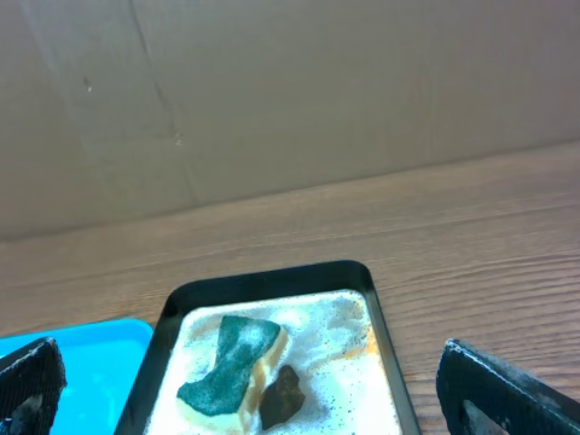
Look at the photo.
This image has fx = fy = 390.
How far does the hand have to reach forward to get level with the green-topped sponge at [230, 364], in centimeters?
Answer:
approximately 14.5 cm
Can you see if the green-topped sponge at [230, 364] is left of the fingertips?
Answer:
yes
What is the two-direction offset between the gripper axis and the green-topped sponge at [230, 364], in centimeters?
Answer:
1.4 cm left and 14.7 cm down
